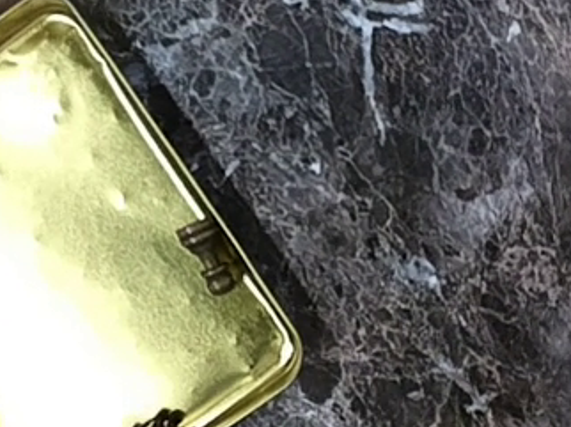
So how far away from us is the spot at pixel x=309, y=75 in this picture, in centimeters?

22.2 centimeters

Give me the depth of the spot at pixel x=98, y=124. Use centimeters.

22.1 centimeters

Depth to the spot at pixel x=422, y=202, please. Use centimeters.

22.1 centimeters

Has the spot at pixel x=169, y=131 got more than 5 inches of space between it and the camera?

yes

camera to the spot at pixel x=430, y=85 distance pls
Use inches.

8.7 inches

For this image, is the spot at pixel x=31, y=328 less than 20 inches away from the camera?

yes

